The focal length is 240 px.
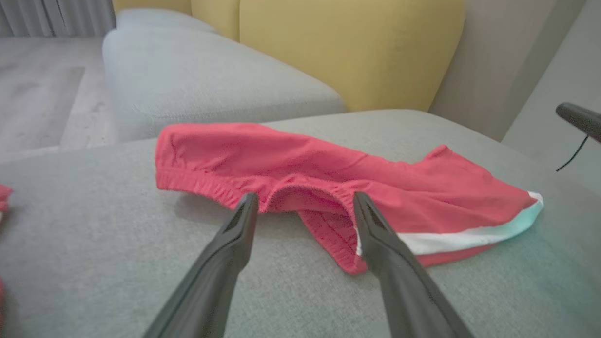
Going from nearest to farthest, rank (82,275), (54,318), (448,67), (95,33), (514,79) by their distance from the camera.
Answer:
(54,318) → (82,275) → (514,79) → (448,67) → (95,33)

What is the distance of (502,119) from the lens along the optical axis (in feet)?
2.49

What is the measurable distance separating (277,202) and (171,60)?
25.74 inches

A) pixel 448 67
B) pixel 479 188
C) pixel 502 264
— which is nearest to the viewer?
pixel 502 264

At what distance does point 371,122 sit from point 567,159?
0.83 meters

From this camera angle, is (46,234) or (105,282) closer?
(105,282)

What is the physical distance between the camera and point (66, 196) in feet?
0.63

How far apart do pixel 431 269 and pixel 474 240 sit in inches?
1.90

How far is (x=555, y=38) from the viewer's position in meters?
0.66

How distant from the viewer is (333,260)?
16.9cm

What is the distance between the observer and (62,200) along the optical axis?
0.19m

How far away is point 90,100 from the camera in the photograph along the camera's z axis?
121.7 centimetres

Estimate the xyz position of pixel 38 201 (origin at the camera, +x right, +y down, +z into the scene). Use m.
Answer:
(-0.211, 0.026, 0.182)

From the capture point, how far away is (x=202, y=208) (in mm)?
194

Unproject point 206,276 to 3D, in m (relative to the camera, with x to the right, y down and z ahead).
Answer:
(-0.026, 0.030, 0.064)

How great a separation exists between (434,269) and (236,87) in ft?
1.73

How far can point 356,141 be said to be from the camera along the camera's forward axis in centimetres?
34.2

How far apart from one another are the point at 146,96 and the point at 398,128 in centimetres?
49.4

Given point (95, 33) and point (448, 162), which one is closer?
point (448, 162)

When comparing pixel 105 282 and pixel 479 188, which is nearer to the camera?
pixel 105 282

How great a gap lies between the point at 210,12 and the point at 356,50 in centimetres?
153.2

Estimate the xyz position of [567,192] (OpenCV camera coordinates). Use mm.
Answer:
(405, 35, 335)

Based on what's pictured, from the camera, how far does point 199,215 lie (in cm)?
18.8
